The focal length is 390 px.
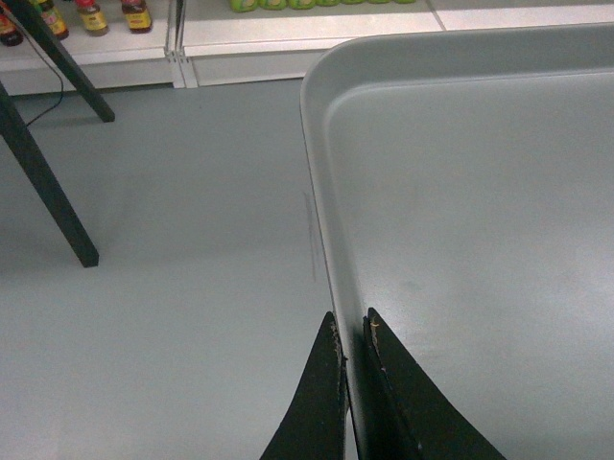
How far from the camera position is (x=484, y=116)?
14.8 cm

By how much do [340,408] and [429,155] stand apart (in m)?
0.098

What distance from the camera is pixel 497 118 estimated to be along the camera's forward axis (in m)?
0.148

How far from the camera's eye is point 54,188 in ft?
2.865

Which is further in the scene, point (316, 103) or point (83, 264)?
point (83, 264)

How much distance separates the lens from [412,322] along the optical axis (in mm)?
104

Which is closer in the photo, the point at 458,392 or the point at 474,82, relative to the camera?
the point at 458,392

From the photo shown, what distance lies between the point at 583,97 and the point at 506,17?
5.042 feet

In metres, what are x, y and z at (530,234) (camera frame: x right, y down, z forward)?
(0.069, -0.001, 0.121)

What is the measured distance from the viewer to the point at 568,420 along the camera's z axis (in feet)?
0.305

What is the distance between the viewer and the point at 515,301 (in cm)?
10.9

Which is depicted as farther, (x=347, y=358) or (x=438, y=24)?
(x=438, y=24)

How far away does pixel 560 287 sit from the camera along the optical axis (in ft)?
0.366

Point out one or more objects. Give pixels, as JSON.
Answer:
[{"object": "grey floor", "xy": [191, 288]}]

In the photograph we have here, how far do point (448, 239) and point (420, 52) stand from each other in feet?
0.237

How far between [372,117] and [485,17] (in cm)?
155.3

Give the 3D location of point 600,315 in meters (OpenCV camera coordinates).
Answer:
(0.080, 0.022, 0.107)

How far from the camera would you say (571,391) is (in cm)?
9.7
